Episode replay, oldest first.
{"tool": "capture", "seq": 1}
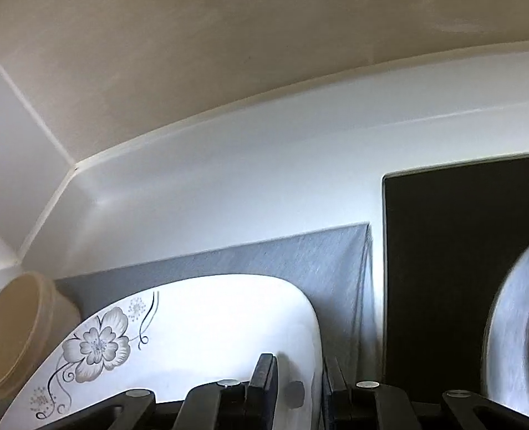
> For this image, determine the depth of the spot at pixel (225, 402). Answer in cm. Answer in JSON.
{"value_cm": 9.2}
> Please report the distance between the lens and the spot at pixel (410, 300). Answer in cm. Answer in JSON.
{"value_cm": 22.0}
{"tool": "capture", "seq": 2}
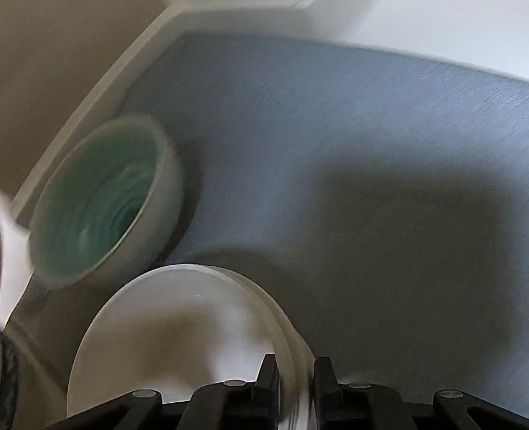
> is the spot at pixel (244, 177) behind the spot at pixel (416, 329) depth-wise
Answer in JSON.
{"value": true}
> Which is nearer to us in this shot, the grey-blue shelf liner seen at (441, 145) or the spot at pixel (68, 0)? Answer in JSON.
{"value": "grey-blue shelf liner seen at (441, 145)"}
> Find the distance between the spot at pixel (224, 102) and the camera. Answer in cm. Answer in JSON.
{"value_cm": 28.4}
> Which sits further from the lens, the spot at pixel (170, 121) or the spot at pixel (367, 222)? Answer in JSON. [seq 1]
{"value": "spot at pixel (170, 121)"}
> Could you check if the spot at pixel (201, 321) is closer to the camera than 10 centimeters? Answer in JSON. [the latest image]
{"value": false}
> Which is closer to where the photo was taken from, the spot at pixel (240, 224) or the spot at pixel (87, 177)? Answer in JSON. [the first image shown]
{"value": "spot at pixel (240, 224)"}
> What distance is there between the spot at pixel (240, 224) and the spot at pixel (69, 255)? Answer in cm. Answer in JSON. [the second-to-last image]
{"value_cm": 21.0}
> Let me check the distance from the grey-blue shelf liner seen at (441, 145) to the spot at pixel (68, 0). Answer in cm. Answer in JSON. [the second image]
{"value_cm": 27.4}
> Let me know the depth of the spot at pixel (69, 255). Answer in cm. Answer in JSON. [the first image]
{"value_cm": 41.5}
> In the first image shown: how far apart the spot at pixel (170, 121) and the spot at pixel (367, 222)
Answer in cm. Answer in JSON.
{"value_cm": 24.9}
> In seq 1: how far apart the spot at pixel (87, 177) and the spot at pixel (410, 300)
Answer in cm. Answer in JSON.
{"value_cm": 38.8}
